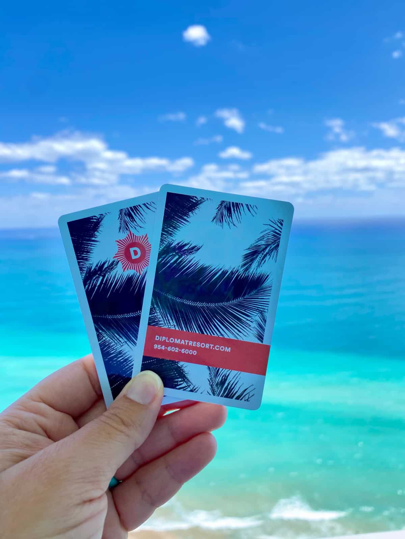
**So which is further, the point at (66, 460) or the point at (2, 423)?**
The point at (2, 423).

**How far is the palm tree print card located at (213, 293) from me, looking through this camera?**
23.3 cm.

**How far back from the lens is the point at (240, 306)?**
23.2 cm.

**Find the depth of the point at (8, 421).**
22.5 cm.

